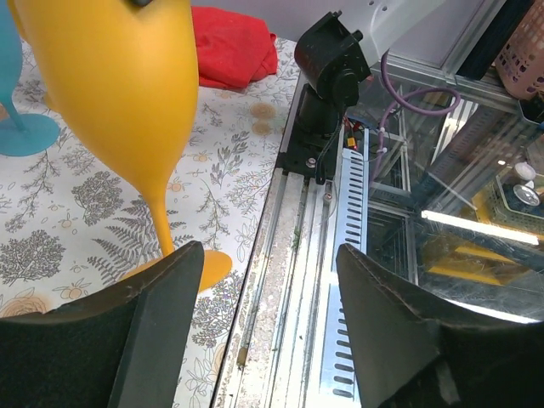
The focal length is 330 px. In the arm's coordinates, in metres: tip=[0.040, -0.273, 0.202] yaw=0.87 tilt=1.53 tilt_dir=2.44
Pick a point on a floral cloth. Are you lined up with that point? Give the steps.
Floral cloth: at (76, 223)
Where the gripper would land if lowered vertically: (233, 356)
Error right in the picture ≈ -0.177 m
Error up in the picture ≈ 0.126 m
Picture right, in the arm's axes = (cos(yaw), sin(yaw)) = (cos(0.87), sin(0.87)) = (0.645, 0.764)
Picture up, in the arm's axes = (-sin(yaw), cos(yaw)) = (-0.764, 0.645)
Move = error right × picture right + error up × picture up = -0.177 × (0.645, 0.764) + 0.126 × (-0.764, 0.645) = (-0.210, -0.054) m
New position = tip + move = (0.040, -0.273) + (-0.210, -0.054) = (-0.170, -0.327) m
Length of the move = √((-0.210)² + (-0.054)²) = 0.217 m
Lined up (within 0.02 m)? 0.217 ≥ 0.02, so no
